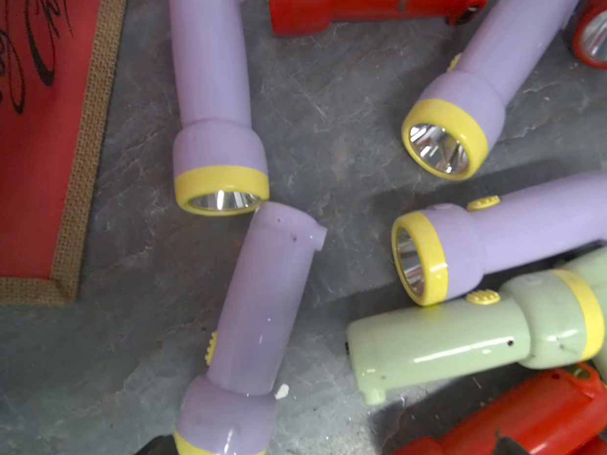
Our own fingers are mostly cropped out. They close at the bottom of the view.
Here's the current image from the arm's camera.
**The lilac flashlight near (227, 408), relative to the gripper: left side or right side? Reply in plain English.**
In the photo, the lilac flashlight near (227, 408) is found to the left of the gripper.

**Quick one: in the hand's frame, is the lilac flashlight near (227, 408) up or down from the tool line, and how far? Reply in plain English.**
The gripper's vertical error to the lilac flashlight near (227, 408), expressed in its own frame, is 3.5 cm down.

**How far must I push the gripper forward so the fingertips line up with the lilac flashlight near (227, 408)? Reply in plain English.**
Projected onto the approach axis, the distance from the fingertips to the lilac flashlight near (227, 408) comes to 4.3 cm.

